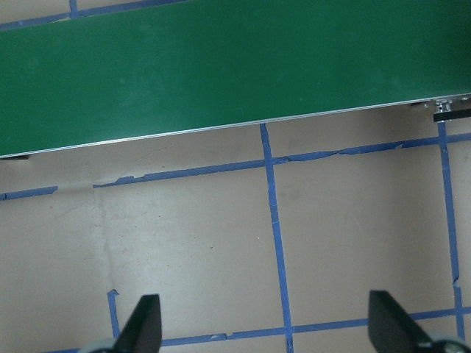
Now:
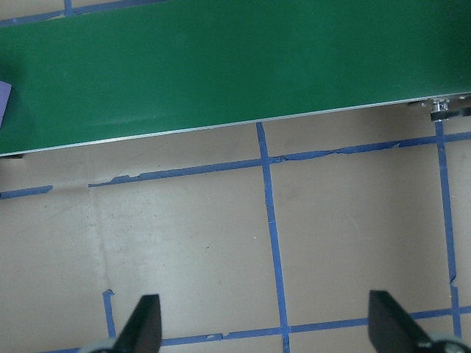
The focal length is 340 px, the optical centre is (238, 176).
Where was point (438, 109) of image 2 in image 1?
[440, 110]
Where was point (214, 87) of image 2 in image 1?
[218, 89]
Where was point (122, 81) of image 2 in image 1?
[127, 83]
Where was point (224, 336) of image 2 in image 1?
[228, 336]
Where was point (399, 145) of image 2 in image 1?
[402, 146]
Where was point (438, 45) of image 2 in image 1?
[441, 46]
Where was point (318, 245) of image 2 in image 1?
[321, 245]
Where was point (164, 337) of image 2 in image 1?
[168, 337]
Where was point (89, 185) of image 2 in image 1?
[94, 186]
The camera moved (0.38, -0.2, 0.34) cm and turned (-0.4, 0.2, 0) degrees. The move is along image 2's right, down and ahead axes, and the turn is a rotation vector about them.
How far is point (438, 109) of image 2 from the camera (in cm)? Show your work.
Same point in image 1: (440, 110)
Lens distortion: small
Without the rotation = (440, 110) rotated by (0.4, -0.2, 0) degrees = (439, 108)
Parallax in x = 439 - 438 = 1 px, too small to triangulate
Depth by eye ≈ 42.2 cm
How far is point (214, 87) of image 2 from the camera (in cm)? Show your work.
Same point in image 1: (218, 89)
Lens distortion: small
Without the rotation = (218, 89) rotated by (0.4, -0.2, 0) degrees = (217, 86)
Parallax in x = 217 - 214 = 3 px, too small to triangulate
Depth by eye ≈ 40.2 cm
